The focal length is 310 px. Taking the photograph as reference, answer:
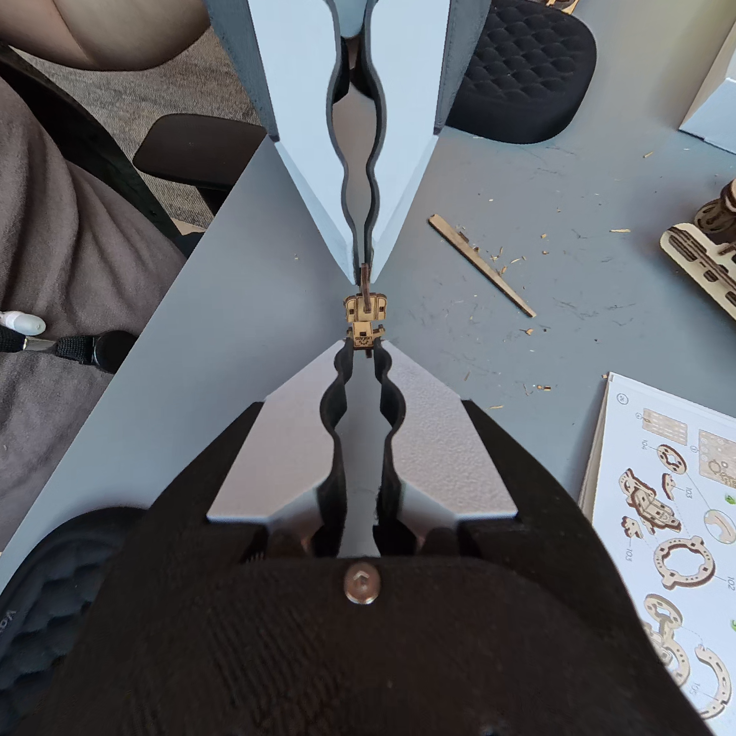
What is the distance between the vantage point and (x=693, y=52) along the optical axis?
0.823ft

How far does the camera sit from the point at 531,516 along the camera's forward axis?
64 mm

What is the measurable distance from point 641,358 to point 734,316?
0.056m

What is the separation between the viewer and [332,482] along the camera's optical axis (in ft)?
0.235

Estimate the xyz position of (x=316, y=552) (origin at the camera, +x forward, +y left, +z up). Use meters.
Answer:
(0.163, 0.027, -0.097)

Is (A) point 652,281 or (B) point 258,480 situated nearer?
(B) point 258,480

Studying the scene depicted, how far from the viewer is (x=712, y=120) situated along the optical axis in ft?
0.708

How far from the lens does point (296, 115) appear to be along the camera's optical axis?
0.109 meters

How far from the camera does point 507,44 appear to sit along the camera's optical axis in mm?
233

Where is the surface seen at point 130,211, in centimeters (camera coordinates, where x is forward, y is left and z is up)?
(28.1, 21.7, 14.2)

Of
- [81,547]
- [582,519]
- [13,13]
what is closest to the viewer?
[582,519]

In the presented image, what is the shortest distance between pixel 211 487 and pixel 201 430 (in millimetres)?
128

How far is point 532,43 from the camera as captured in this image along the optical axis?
232 mm

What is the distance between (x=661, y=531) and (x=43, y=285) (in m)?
0.374

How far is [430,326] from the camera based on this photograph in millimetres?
196

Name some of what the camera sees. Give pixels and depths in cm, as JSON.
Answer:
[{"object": "open instruction booklet", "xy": [677, 538], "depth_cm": 14.9}, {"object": "thin wooden stick", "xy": [482, 266], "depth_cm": 20.2}, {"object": "block", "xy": [365, 310], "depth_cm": 15.0}, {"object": "partly built wooden model", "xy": [705, 247], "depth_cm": 18.2}]

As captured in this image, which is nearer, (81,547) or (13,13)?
(81,547)

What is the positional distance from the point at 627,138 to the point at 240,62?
27.7 cm
